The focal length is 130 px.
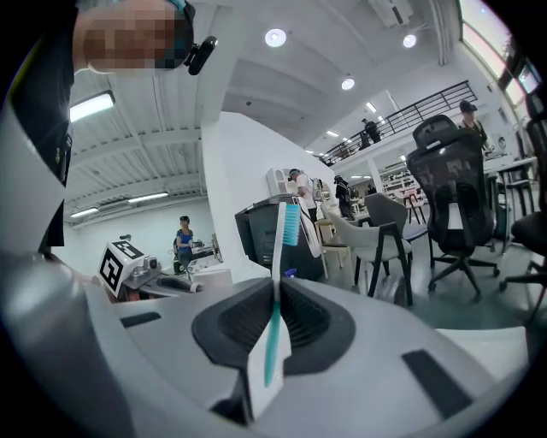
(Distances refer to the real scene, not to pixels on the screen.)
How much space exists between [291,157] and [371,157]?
3612 millimetres

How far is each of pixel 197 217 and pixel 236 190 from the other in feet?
9.092

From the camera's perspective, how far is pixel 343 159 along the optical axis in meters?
5.394

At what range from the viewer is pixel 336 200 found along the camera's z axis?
389.1cm

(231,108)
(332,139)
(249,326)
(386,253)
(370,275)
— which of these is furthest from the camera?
(332,139)

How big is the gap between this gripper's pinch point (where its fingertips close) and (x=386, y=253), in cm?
86.7

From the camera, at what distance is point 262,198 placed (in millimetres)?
2697

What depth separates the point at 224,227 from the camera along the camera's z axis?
58.91 inches

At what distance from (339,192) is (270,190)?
6.314 ft

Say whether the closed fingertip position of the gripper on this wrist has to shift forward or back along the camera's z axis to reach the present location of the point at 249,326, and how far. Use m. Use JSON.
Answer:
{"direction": "back", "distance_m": 0.036}

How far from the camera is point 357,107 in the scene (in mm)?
4010

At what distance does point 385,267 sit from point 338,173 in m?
5.757

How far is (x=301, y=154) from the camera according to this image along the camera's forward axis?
11.898 ft

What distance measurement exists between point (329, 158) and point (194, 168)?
20.788 ft

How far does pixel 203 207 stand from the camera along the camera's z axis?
171.62 inches

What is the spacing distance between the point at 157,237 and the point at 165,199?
131.0 centimetres

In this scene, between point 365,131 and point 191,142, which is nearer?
point 191,142

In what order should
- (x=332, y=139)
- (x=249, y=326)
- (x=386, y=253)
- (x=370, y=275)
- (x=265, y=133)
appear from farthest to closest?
(x=332, y=139) → (x=265, y=133) → (x=370, y=275) → (x=386, y=253) → (x=249, y=326)

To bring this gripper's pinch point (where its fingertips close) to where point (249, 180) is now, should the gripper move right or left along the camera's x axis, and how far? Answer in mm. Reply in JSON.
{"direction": "left", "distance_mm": 575}

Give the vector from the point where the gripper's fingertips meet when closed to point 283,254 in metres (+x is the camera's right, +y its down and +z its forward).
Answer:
(0.067, 0.324, 1.113)

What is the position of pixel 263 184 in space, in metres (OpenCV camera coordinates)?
(-0.294, -0.683, 2.775)

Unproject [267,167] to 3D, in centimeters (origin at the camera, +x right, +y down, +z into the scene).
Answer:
(-21.4, -112.9, 291.3)

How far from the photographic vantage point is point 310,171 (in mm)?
3660

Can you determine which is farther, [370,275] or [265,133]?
[265,133]

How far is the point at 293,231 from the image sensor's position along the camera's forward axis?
10.5 cm

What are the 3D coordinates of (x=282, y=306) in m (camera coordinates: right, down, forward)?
(0.005, 0.078, 0.097)
